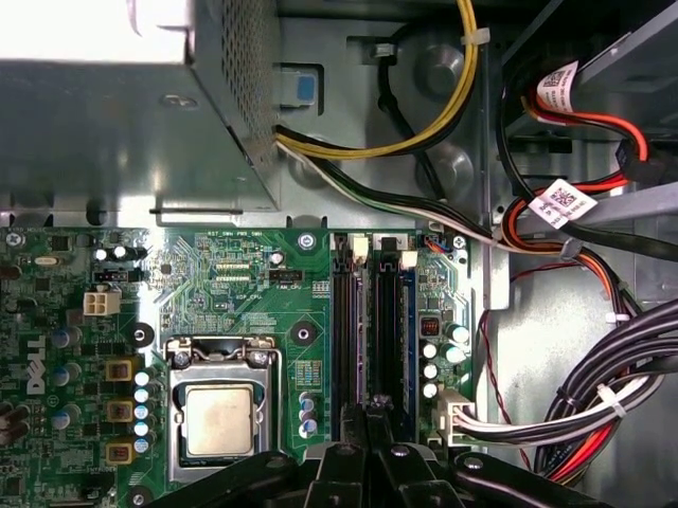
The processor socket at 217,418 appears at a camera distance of 18.8 centimetres.
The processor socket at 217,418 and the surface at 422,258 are 11.9 centimetres apart.
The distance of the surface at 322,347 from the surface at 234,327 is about 4.2 centimetres.
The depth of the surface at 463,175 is 21.3 centimetres.
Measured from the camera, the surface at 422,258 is 20.1 centimetres away.
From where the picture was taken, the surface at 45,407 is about 18.9 centimetres away.
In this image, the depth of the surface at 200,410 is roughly 18.8 centimetres.
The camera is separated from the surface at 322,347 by 19.7 centimetres.
